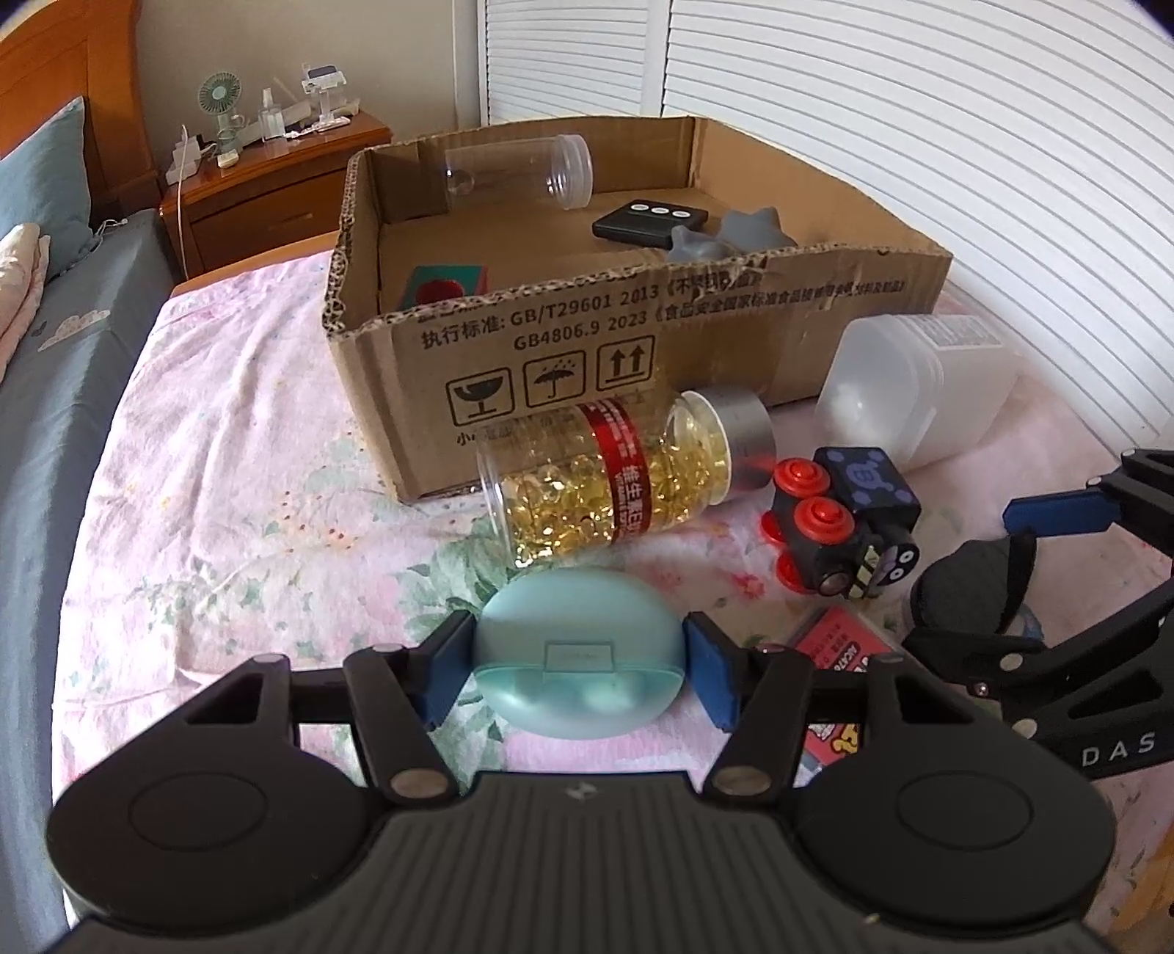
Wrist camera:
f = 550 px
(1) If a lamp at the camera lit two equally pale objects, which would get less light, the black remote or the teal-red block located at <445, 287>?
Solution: the black remote
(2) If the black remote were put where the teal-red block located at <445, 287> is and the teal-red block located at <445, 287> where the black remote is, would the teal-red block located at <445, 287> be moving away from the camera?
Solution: yes
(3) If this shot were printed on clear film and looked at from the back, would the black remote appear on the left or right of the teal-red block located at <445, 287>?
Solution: left
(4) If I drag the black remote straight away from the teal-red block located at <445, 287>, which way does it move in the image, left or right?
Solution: right
